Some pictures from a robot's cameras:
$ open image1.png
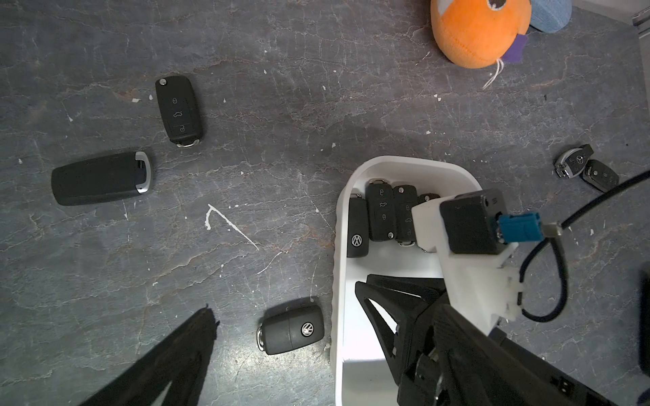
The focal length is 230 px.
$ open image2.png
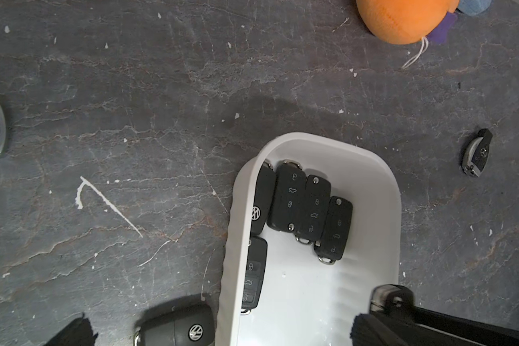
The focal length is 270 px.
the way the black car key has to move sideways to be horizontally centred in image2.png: right.
